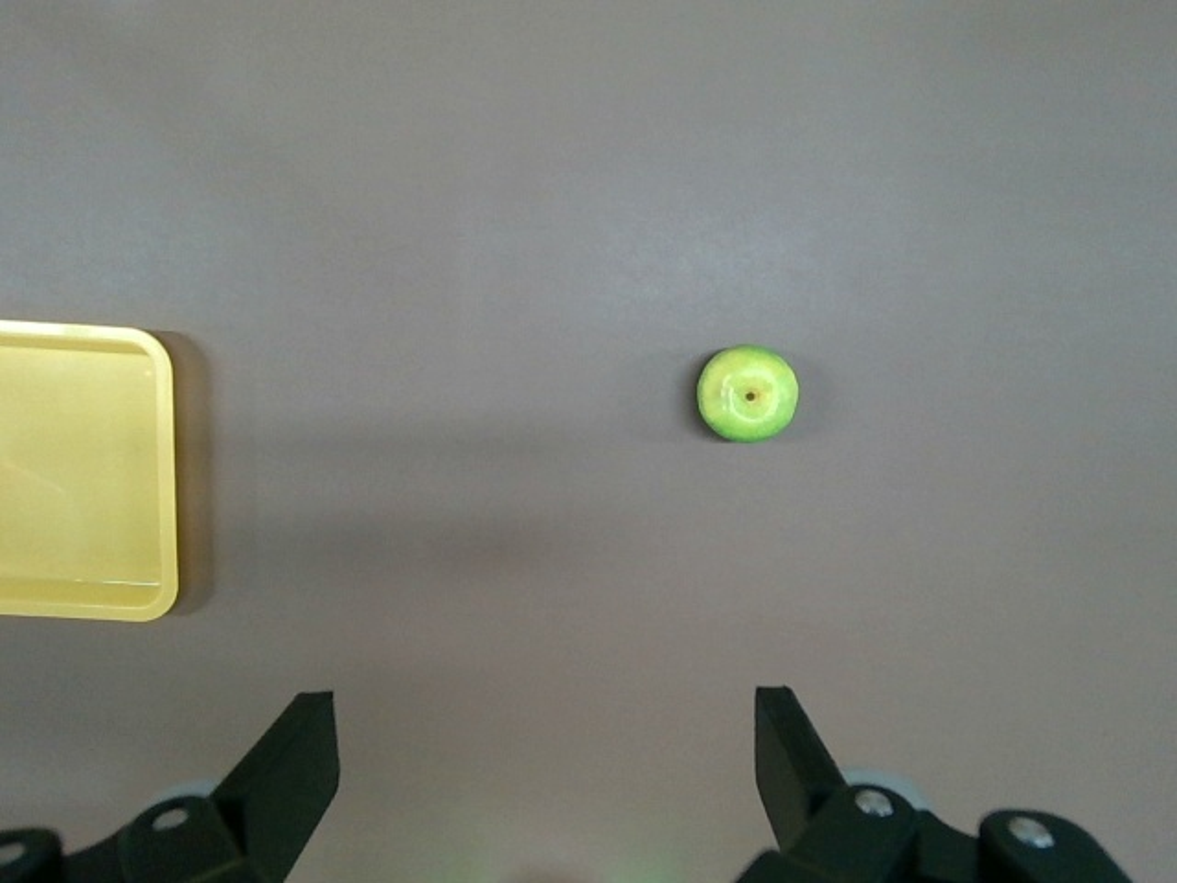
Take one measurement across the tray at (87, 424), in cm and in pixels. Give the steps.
True size: about 26.0 cm
Edges: (89, 326), (89, 617)
Size in the image = 617 - 326 = 291 px
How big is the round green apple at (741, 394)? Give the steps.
True size: about 8.0 cm
Edges: (697, 394), (797, 394)
Size in the image = 797 - 697 = 100 px
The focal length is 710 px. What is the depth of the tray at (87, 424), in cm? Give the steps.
Distance from the camera = focal length * true size / size in the image = 710 * 26.0 / 291 = 63.4 cm
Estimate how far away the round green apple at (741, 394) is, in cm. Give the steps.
Distance from the camera = focal length * true size / size in the image = 710 * 8.0 / 100 = 56.8 cm
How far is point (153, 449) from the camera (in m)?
0.640
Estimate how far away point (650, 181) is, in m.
0.608
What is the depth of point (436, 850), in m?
0.707
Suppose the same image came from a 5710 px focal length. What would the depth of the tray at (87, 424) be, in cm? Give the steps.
Distance from the camera = focal length * true size / size in the image = 5710 * 26.0 / 291 = 510.2 cm
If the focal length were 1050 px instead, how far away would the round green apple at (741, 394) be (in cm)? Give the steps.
Distance from the camera = focal length * true size / size in the image = 1050 * 8.0 / 100 = 84.0 cm
